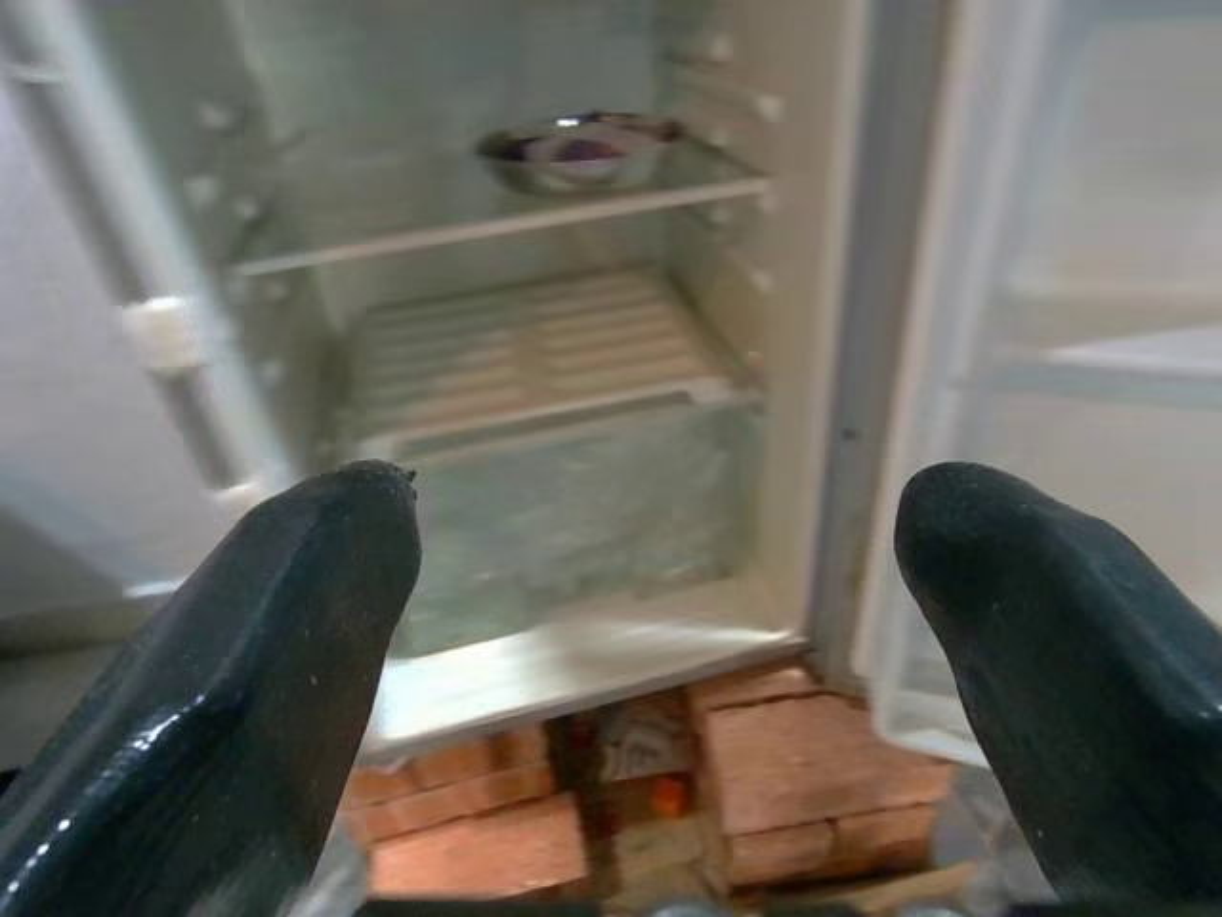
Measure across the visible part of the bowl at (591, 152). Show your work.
Actual size ≈ 13.9 cm
Edge pixels: (487, 165), (669, 143)
Apparent size = sqrt((669 - 487)^2 + (165 - 143)^2) = 183 px
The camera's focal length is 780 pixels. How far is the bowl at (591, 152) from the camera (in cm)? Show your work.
Depth = focal length * actual size / apparent size = 780 * 13.9 / 183 = 59.2 cm
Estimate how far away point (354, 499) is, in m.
0.082
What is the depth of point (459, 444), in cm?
63.6
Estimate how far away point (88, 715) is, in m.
0.058
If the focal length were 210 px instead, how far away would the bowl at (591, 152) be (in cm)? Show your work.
Depth = focal length * actual size / apparent size = 210 * 13.9 / 183 = 16.0 cm
